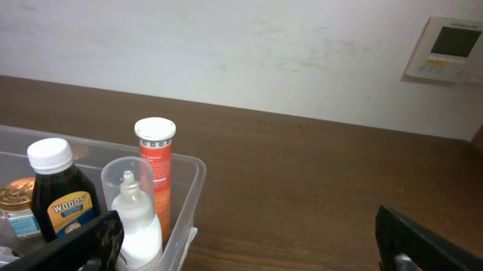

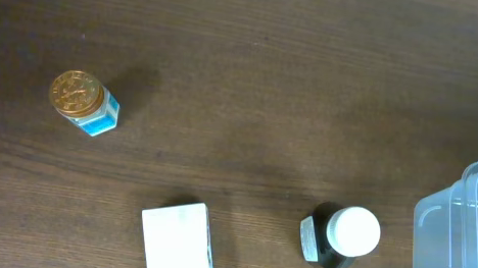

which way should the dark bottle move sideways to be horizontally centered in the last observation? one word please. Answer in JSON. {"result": "left"}
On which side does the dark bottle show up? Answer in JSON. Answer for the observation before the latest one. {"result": "left"}
